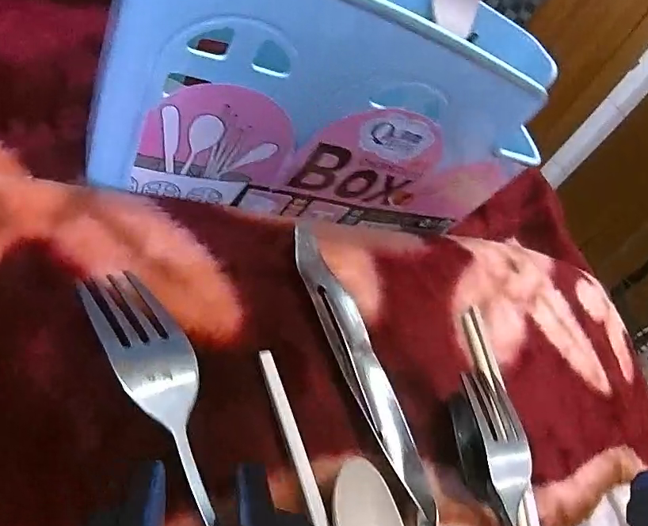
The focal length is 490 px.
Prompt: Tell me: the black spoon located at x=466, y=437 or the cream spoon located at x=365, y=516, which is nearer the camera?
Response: Of the two, the black spoon located at x=466, y=437 and the cream spoon located at x=365, y=516, the one nearest the camera is the cream spoon.

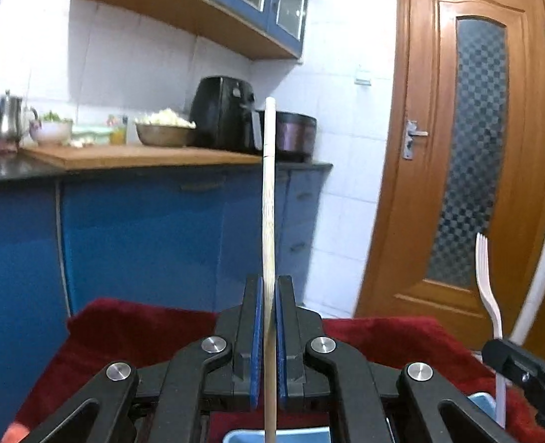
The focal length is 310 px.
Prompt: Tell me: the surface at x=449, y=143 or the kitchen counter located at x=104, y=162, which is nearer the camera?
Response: Of the two, the surface at x=449, y=143 and the kitchen counter located at x=104, y=162, the one nearest the camera is the kitchen counter located at x=104, y=162.

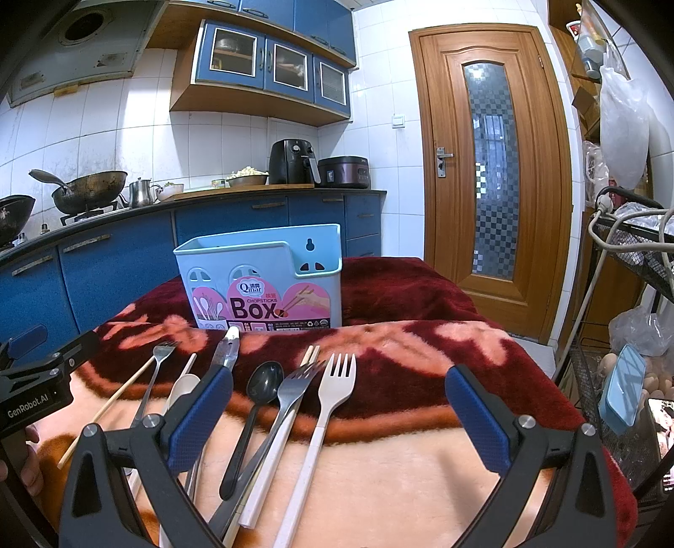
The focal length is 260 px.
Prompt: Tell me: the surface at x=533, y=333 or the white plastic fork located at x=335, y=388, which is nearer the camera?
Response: Of the two, the surface at x=533, y=333 and the white plastic fork located at x=335, y=388, the one nearest the camera is the white plastic fork located at x=335, y=388.

